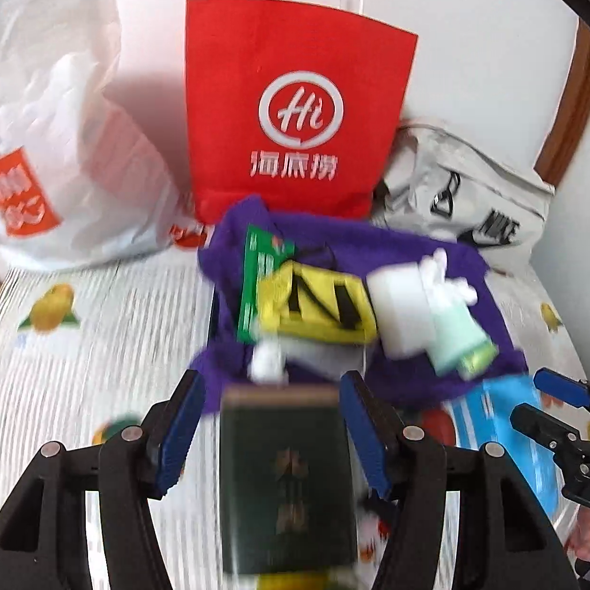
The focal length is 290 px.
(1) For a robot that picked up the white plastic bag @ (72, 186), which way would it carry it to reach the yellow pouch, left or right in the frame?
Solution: Right.
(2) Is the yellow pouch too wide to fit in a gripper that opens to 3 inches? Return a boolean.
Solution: True
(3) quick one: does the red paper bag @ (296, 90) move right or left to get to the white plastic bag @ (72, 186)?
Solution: Left.
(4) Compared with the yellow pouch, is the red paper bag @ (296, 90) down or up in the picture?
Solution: Up.
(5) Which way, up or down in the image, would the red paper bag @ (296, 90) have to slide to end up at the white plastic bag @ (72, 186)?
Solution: Down.
